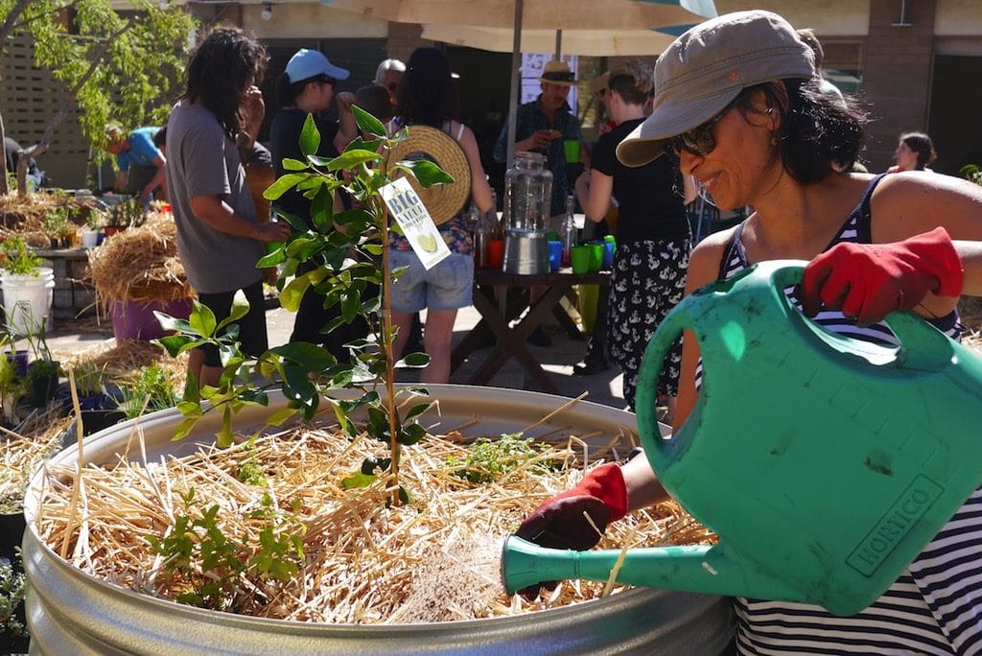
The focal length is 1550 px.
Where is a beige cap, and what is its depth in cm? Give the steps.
Location: (714, 75)
Edges: (617, 148), (789, 24)
Size in the image = sqrt((789 - 617)^2 + (148 - 24)^2) = 212 px
Actual size ≈ 26.4 cm
Depth = focal length * actual size / size in the image = 1550 * 26.4 / 212 = 193.0 cm
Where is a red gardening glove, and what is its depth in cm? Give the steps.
Location: (881, 275)
Edges: (803, 291), (959, 261)
Size in the image = sqrt((959 - 803)^2 + (291 - 261)^2) = 159 px
Actual size ≈ 18.0 cm
Depth = focal length * actual size / size in the image = 1550 * 18.0 / 159 = 175.5 cm
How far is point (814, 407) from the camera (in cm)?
172.4
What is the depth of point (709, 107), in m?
1.920
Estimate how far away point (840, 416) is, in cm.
172.5
